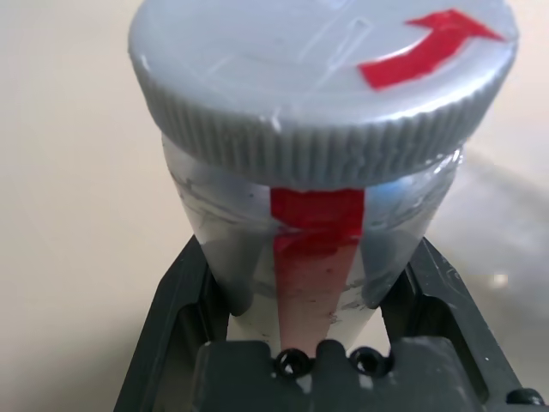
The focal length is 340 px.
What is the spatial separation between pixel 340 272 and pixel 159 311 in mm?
44

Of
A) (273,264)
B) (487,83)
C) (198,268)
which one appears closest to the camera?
(487,83)

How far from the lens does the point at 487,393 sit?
2.36 inches

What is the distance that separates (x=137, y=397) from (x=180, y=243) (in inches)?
4.73

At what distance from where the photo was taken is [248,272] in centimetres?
6.8

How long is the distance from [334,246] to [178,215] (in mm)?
149

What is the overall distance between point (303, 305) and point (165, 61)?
0.177ft

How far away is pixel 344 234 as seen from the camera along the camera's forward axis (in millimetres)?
56

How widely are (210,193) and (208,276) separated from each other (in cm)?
4.1

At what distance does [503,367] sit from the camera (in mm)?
64

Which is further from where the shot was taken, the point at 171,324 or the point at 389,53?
the point at 171,324

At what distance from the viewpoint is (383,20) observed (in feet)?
0.160

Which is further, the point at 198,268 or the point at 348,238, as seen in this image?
the point at 198,268

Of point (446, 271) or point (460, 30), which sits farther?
point (446, 271)

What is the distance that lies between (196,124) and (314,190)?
18 mm

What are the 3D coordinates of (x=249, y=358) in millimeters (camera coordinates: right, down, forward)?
(-5, 27, 62)

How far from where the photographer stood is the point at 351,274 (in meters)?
0.066

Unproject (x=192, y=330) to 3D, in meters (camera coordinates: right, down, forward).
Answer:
(-0.021, 0.031, 0.084)

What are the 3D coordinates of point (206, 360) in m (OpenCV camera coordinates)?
(-0.013, 0.028, 0.062)

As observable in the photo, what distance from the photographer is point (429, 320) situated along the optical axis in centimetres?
8.0

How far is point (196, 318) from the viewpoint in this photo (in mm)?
83

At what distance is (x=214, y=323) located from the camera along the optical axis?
0.088 metres

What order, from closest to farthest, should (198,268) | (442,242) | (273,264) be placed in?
(273,264)
(198,268)
(442,242)
